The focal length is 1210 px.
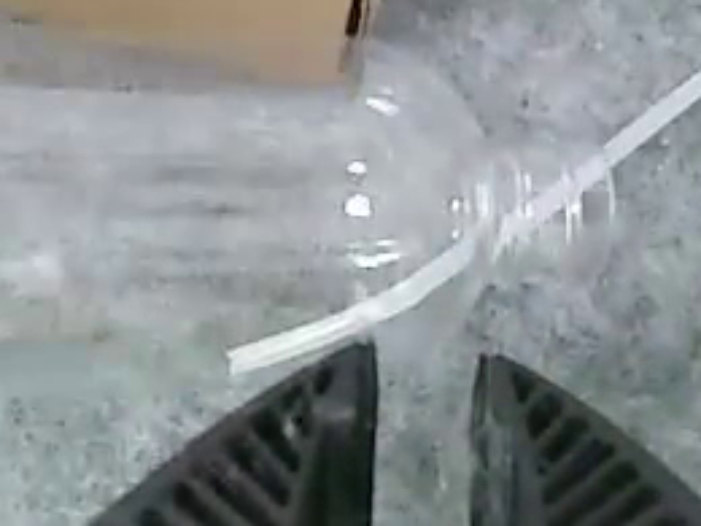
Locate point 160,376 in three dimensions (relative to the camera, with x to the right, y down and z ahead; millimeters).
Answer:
(-24, 15, 163)

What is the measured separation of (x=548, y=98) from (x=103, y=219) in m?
0.064

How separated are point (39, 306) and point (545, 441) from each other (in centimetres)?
7.4

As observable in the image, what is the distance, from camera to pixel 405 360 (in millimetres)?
164

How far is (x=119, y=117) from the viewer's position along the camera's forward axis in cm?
17.0

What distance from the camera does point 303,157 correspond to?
0.555 ft

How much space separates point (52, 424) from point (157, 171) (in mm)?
35

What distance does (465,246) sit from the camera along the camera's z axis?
16.8 cm

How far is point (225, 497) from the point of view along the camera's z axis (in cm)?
11.2

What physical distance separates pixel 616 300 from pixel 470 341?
0.070 ft

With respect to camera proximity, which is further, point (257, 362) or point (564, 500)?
point (257, 362)

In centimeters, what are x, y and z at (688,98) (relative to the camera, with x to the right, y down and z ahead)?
(5.0, -2.4, 17.5)

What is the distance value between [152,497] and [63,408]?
0.055 metres

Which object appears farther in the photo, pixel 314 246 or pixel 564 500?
pixel 314 246

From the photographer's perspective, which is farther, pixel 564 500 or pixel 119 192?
pixel 119 192

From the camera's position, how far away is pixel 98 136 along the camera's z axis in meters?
0.168

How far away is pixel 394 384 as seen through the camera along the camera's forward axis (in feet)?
0.534

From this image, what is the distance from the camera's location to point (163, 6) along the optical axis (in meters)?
0.163

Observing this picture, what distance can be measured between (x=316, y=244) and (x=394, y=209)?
1.2 cm

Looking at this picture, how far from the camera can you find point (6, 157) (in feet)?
0.546

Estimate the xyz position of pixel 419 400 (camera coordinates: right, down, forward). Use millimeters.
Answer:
(9, 18, 162)
